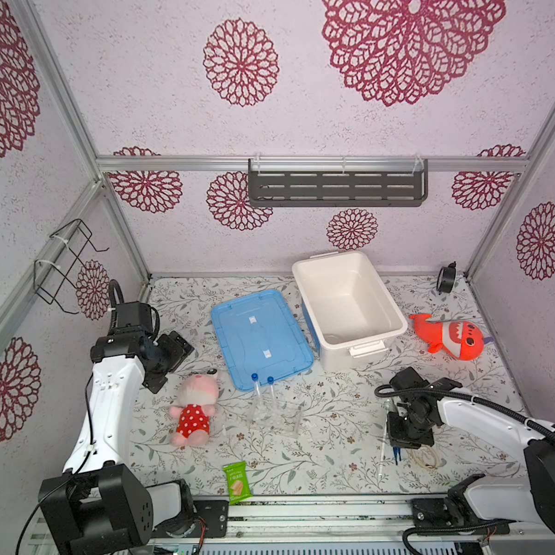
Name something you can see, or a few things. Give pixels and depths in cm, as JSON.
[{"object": "green snack packet", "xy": [239, 489], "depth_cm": 78.6}, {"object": "pink frog plush toy", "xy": [195, 409], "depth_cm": 85.7}, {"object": "blue plastic bin lid", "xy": [259, 341], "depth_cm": 103.5}]
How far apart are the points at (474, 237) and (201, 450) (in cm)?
107.6
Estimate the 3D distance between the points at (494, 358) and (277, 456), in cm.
69.4
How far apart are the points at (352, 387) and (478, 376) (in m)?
0.363
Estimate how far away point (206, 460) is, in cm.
83.8
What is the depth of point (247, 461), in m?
0.837
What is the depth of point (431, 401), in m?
0.629
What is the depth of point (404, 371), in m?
0.744
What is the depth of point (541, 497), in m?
0.452
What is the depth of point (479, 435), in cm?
55.6
